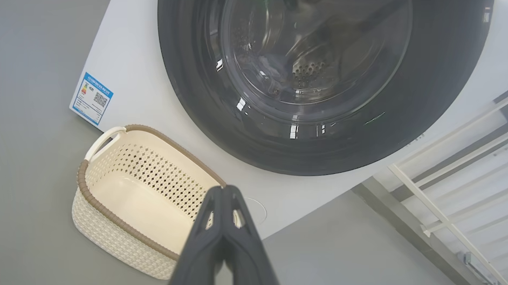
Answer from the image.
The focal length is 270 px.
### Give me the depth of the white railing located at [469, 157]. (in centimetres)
130.1 centimetres.

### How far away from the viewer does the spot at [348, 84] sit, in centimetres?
I'd say 45.7 centimetres.

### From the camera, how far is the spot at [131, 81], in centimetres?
I'd estimate 46.6 centimetres.

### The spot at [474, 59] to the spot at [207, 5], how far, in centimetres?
Around 36.6 centimetres, point to point.

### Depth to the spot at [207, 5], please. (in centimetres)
38.5 centimetres.

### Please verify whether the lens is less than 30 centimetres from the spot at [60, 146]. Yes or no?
No.

